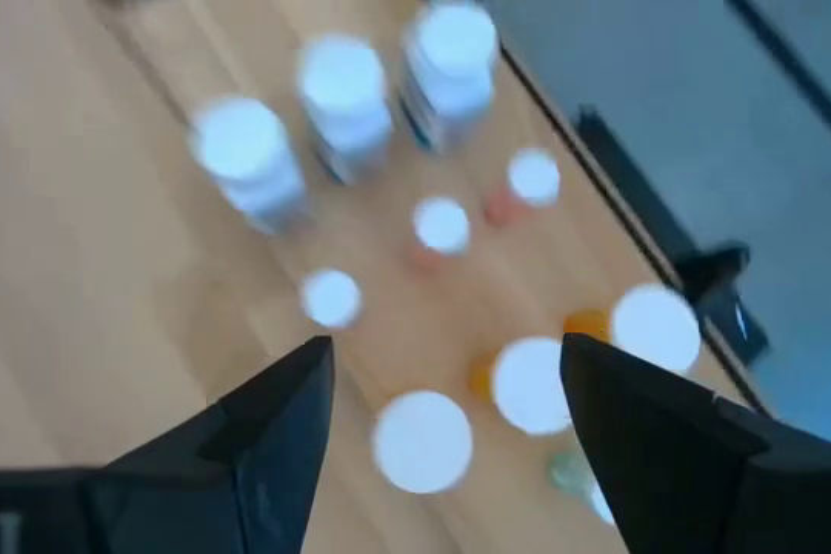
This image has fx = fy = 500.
[INFO] dist the small bottle @ <240, 145> to the white-capped bottle @ <343, 76>: 5.7cm
[INFO] the white-capped bottle @ <343, 76> measured width: 3.7cm
[INFO] the white cap @ <422, 433> breadth: 4.4cm
[INFO] the white cap @ <422, 433> range from camera: 22.3cm
